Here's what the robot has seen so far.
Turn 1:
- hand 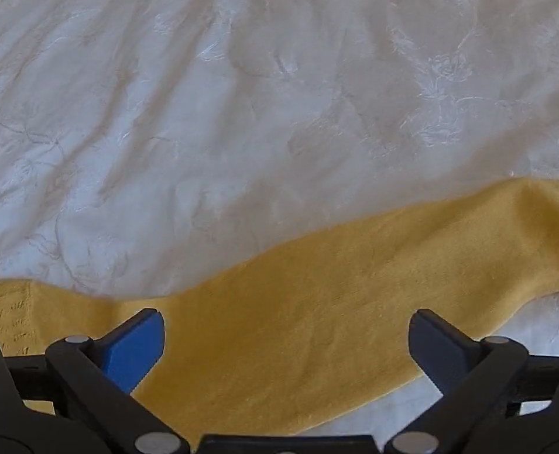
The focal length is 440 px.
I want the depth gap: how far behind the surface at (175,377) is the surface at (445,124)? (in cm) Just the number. 7.4
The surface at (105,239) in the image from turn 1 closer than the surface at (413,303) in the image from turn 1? No
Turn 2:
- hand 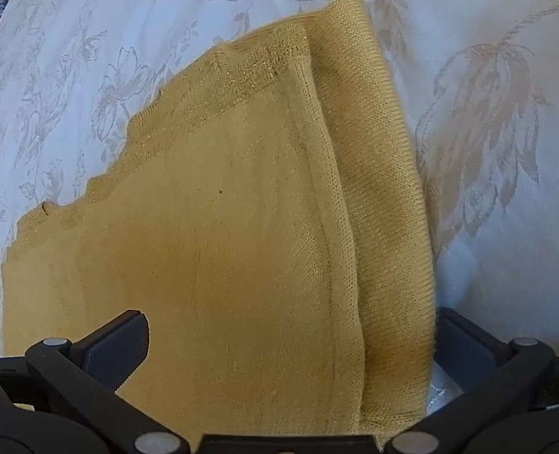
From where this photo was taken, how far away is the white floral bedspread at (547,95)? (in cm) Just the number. 9.5
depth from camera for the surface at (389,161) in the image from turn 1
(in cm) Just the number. 32.9
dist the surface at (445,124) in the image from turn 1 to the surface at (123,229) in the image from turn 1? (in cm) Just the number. 29.3
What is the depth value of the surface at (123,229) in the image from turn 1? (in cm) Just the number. 35.8
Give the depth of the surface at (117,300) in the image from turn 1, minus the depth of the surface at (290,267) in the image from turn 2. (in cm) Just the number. 17.9
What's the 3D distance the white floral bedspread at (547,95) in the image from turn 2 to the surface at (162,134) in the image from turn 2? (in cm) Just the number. 18.1
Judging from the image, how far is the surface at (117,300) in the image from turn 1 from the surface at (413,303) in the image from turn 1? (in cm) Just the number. 22.6
